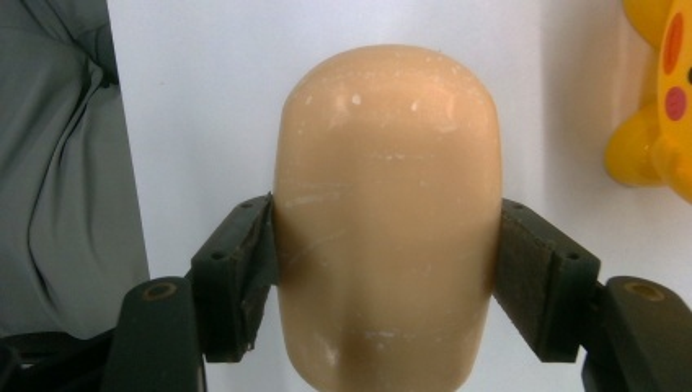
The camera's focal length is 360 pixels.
Q: Range to the spot at pixel (159, 49)? Measure in meters.
A: approx. 0.143 m
Q: Give the 3D distance separating the spot at pixel (337, 154) and the spot at pixel (385, 351). Measure in meters.
A: approx. 0.040 m
Q: Range to the spot at pixel (578, 198)? Measure in meters.
A: approx. 0.153 m
Q: Quick one: how much further out is the spot at pixel (105, 49) than the spot at pixel (18, 160)? Measure in meters.
A: approx. 0.046 m
Q: depth of the spot at pixel (337, 154)
Measure in meters.
A: approx. 0.067 m
Q: What's the camera depth reading for the spot at pixel (46, 288)? Measure in meters.
A: approx. 0.213 m
